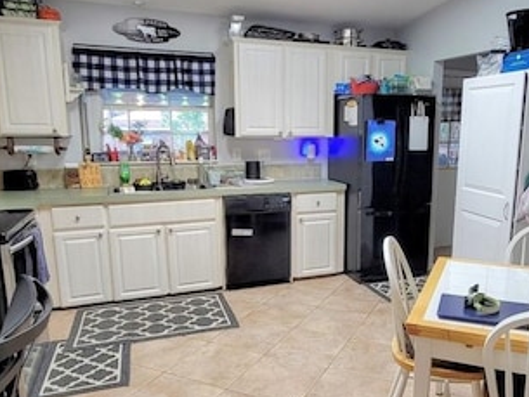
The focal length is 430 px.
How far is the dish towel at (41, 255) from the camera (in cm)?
263.7
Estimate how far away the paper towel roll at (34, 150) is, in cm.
347.9
